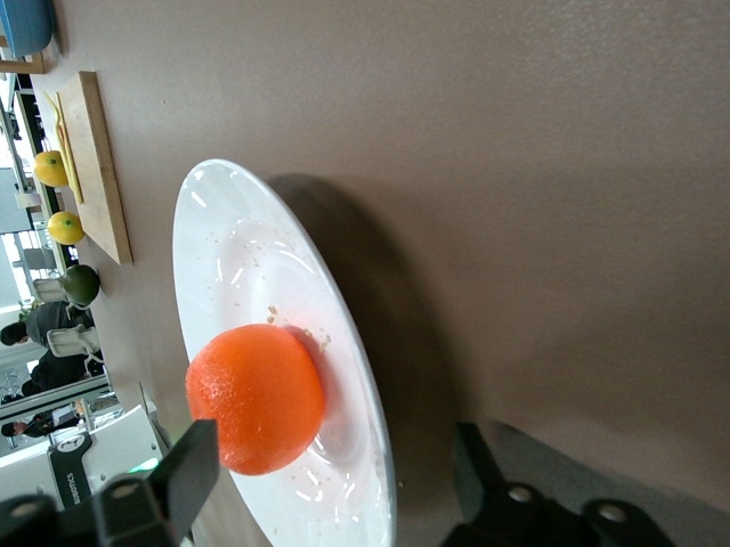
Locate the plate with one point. <228, 251>
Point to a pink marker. not visible
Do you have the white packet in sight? no
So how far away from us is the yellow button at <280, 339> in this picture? not visible
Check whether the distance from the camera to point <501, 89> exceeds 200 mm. no
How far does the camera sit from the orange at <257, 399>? 201 mm
